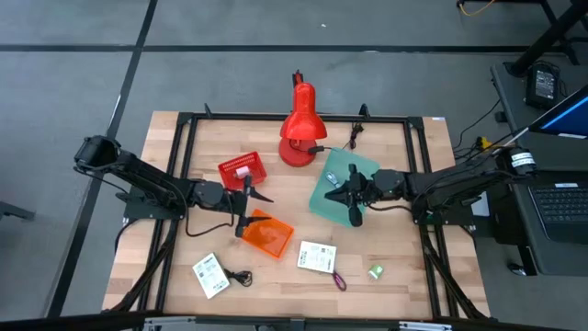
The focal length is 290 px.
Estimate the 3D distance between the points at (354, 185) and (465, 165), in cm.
27.7
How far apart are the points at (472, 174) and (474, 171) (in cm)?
0.8
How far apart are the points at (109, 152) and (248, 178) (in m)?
0.361
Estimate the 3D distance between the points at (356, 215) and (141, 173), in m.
0.569
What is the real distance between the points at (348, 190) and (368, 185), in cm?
6.8
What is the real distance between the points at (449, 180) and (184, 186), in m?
0.705
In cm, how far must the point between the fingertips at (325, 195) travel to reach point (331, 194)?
2.1
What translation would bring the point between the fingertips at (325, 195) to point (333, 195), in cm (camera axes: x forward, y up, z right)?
-1.9, 0.2, 2.3
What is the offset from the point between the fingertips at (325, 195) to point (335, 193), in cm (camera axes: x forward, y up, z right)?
-0.8, 0.6, 3.0
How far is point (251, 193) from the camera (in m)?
0.867
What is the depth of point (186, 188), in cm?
81.6
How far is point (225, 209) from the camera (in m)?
0.830
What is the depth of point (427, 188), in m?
0.775
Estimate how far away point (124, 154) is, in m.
0.714
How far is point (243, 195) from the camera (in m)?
0.797
